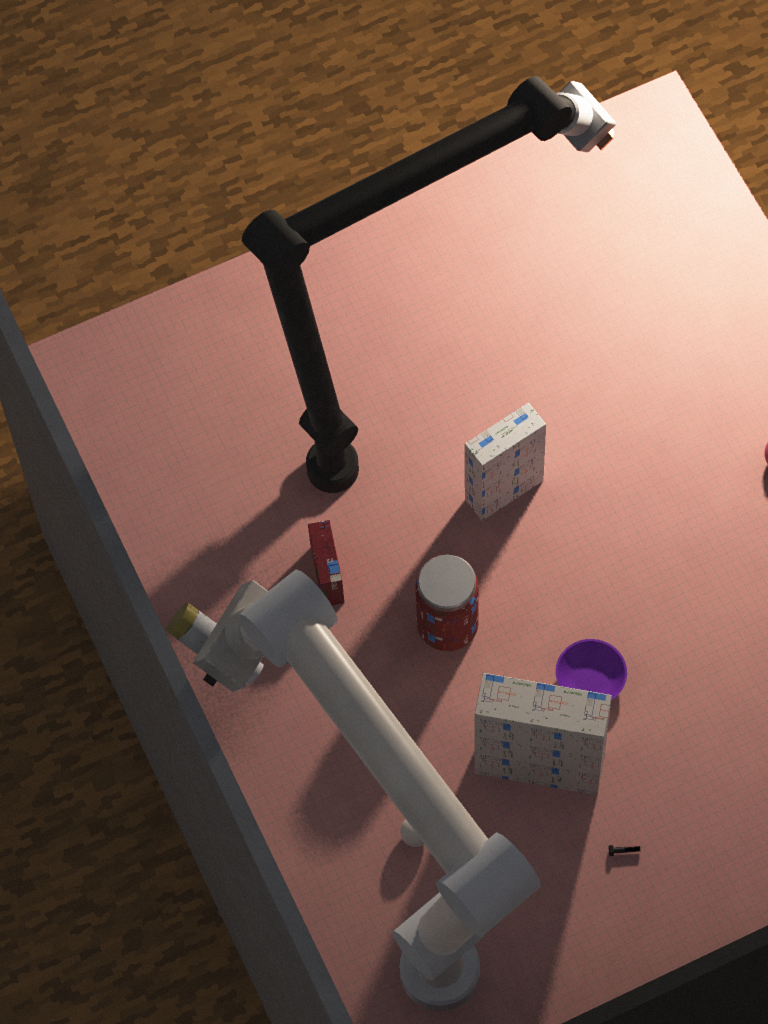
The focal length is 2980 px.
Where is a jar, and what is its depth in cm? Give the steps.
Position in the image: (447, 603)
Endpoints: (416, 603), (478, 603)
Span in pixels = 478 - 416 = 62 px
True span: about 7.8 cm
Depth = focal length * true span / span in pixels = 2980 * 7.8 / 62 = 374.9 cm
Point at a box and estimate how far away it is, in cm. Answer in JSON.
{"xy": [504, 461], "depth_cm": 380.2}
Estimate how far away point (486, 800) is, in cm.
375.9
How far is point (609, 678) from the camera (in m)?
3.82
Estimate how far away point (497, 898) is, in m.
3.09
